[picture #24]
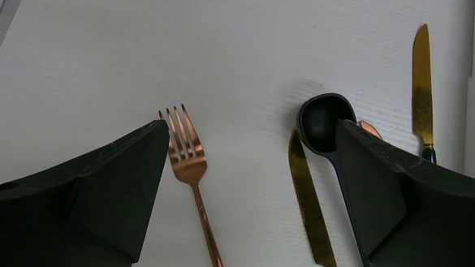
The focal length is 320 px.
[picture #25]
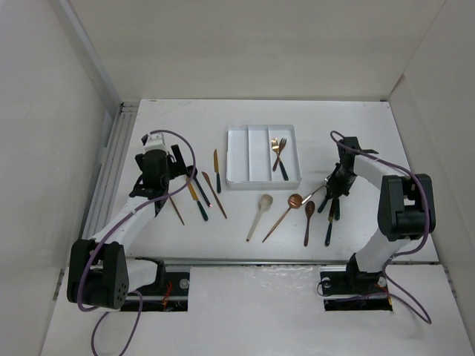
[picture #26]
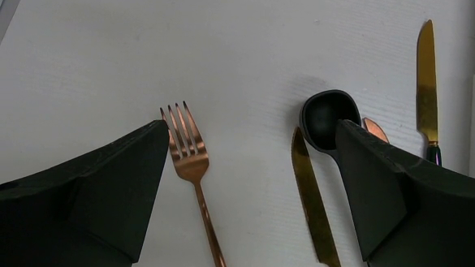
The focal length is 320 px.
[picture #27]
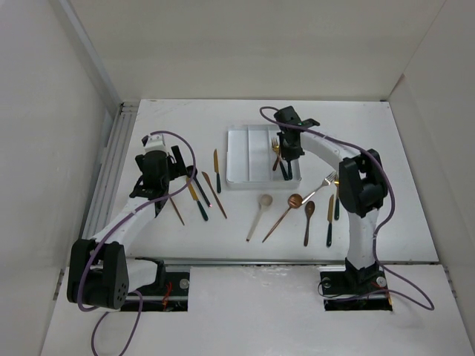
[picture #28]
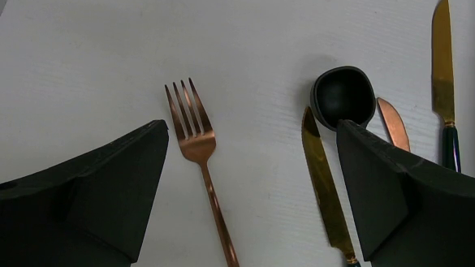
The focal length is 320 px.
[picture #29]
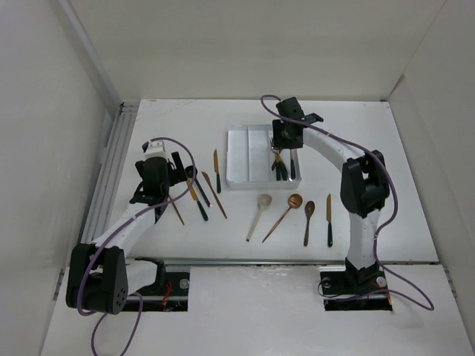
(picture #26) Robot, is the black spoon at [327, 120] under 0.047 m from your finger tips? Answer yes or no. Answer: no
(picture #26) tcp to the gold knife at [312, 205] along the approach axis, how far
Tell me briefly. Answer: Approx. 0.006 m.
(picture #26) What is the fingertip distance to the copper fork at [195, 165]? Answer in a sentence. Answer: The fingertips are 0.114 m from the copper fork at [195, 165].
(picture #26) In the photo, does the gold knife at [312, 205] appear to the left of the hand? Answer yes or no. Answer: no
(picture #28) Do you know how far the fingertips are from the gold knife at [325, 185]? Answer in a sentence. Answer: It's 0.118 m.
